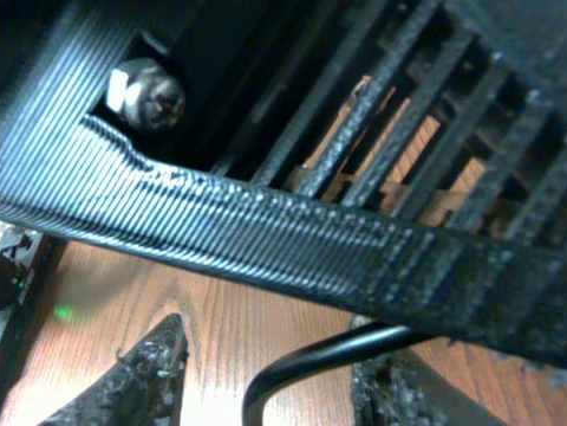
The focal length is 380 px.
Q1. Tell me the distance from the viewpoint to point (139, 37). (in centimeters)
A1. About 3.8 cm.

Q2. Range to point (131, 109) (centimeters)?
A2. Its depth is about 3.7 cm.

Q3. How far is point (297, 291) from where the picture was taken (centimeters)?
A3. I'd estimate 3.6 cm.

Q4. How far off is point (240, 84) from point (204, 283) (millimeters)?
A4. 353 mm or so.

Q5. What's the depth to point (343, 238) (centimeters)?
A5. I'd estimate 3.5 cm.

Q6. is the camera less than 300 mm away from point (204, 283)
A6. no

